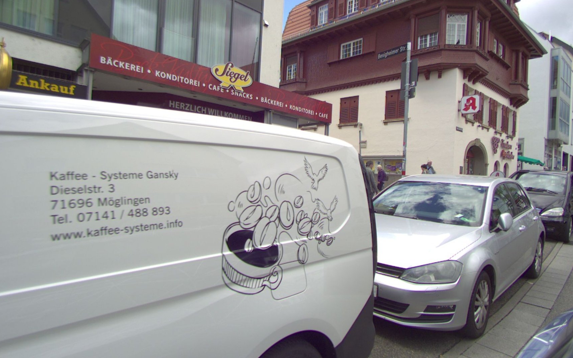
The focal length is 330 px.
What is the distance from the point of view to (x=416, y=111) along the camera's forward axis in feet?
54.8

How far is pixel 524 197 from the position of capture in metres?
4.87

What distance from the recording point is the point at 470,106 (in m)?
15.3

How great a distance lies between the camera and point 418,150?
16.6 meters

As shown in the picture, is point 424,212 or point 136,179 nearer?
point 136,179

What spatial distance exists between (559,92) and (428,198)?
93.5 feet

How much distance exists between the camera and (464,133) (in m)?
15.9

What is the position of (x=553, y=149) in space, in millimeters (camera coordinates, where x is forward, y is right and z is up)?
(26803, 20958, 2240)

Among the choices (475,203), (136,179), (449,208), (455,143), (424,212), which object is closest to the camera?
(136,179)

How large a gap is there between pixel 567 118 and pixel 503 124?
12141mm

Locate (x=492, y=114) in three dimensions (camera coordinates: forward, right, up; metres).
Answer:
(18.20, 11.08, 3.36)

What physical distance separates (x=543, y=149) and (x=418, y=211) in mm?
26757

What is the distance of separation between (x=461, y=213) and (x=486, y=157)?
54.6 ft

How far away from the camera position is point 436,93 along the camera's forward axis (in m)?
16.1

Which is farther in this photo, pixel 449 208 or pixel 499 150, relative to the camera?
pixel 499 150

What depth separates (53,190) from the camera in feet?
3.46

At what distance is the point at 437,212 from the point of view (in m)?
5.04

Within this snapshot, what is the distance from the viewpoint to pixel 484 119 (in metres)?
17.6

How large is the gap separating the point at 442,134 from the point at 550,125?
16210mm

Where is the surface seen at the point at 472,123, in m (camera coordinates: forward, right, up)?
(16.59, 9.13, 2.63)

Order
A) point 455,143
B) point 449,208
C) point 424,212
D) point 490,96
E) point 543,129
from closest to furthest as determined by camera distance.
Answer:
point 424,212 → point 449,208 → point 455,143 → point 490,96 → point 543,129

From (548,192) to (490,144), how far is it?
1125 cm

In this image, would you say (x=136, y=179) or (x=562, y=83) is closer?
(x=136, y=179)
